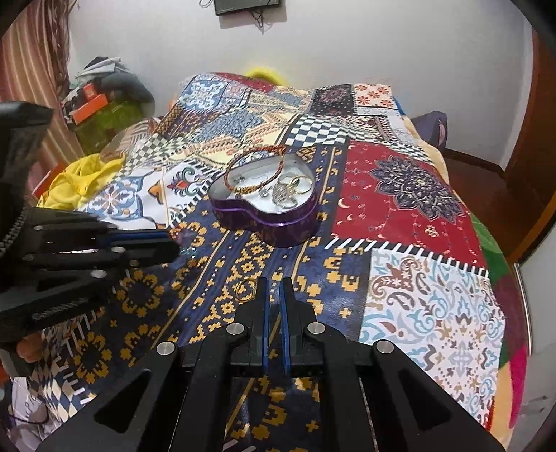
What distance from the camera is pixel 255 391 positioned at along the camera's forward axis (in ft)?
0.32

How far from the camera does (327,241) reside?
172 mm

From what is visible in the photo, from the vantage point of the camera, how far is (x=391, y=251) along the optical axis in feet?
0.49

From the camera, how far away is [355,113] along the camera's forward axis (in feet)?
1.79

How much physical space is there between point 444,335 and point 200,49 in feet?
5.54

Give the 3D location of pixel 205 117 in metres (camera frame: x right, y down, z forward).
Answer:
(-0.189, -0.286, 0.512)

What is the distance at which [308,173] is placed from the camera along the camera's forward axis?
0.20m

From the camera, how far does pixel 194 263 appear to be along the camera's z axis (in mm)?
178

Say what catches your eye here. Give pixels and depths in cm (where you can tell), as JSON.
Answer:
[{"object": "gold ring", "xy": [245, 290]}, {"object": "bedspread", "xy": [403, 215], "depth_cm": 17.7}, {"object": "yellow cloth", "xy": [75, 179]}, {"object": "purple heart-shaped tin", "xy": [265, 227], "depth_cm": 16.7}]

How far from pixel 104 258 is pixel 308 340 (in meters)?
0.11

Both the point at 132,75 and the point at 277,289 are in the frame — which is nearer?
the point at 277,289

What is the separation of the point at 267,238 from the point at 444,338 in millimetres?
151

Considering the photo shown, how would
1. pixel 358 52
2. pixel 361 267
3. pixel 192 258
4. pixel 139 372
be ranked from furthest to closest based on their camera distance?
pixel 358 52, pixel 192 258, pixel 361 267, pixel 139 372

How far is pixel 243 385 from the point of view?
101mm

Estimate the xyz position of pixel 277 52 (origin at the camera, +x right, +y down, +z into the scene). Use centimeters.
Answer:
(1.1, -106.4, 105.7)

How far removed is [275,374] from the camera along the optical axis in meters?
0.11

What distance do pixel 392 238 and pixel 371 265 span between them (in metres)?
0.04

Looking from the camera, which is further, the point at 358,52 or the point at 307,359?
the point at 358,52
